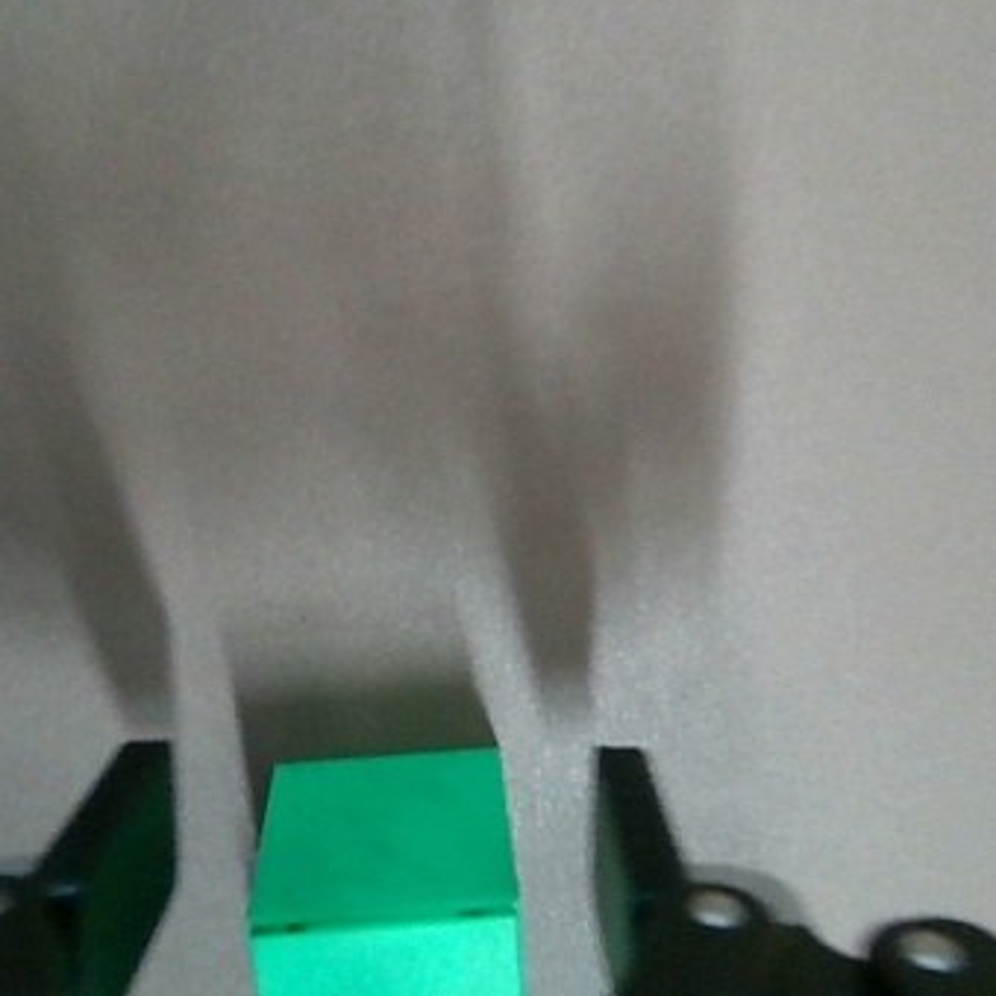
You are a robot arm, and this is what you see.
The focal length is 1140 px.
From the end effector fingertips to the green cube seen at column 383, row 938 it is 3 cm.
